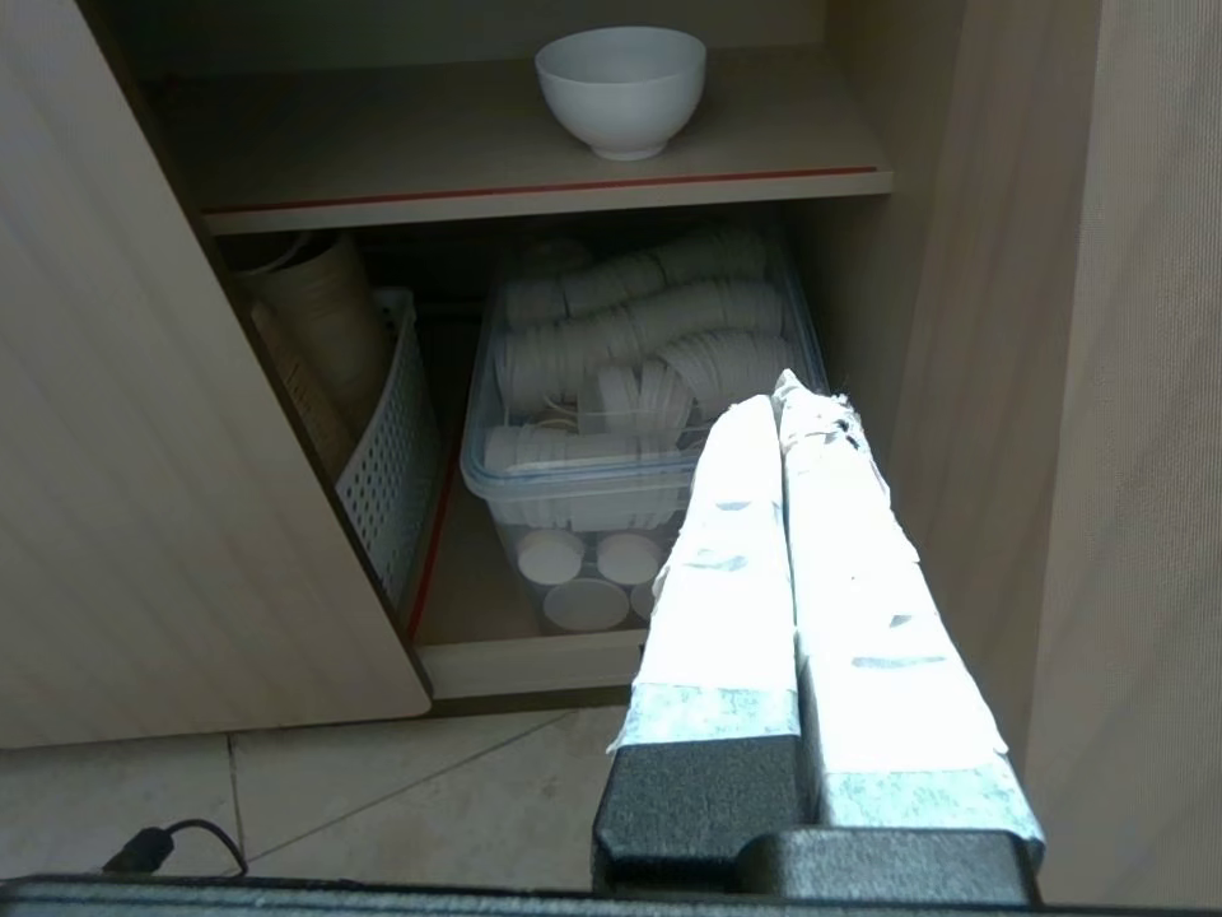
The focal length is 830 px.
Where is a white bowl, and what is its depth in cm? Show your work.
Location: (625, 99)
Endpoints: (544, 93), (700, 93)
Size in the image = 700 - 544 = 156 px
Actual size ≈ 10.1 cm
Depth = focal length · actual size / size in the image = 830 · 10.1 / 156 = 53.7 cm
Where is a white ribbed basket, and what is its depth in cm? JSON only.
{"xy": [387, 479], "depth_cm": 75.8}
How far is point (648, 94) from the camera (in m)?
0.51
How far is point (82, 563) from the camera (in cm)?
57.7
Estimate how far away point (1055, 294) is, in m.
0.34
